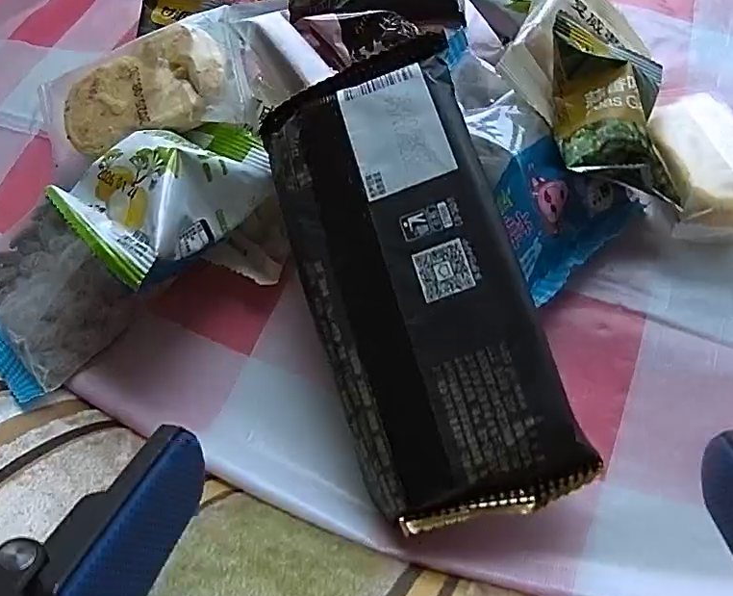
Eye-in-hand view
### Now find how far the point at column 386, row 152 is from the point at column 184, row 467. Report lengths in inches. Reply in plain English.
Measured in 3D, the distance from the point at column 184, row 467 to the point at column 386, row 152 is 3.7 in.

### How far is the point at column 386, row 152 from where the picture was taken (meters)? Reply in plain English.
The point at column 386, row 152 is at a depth of 0.156 m.

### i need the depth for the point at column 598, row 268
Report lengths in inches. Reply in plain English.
The z-distance from the camera to the point at column 598, row 268 is 7.1 in.

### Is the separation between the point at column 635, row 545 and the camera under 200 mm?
Yes.

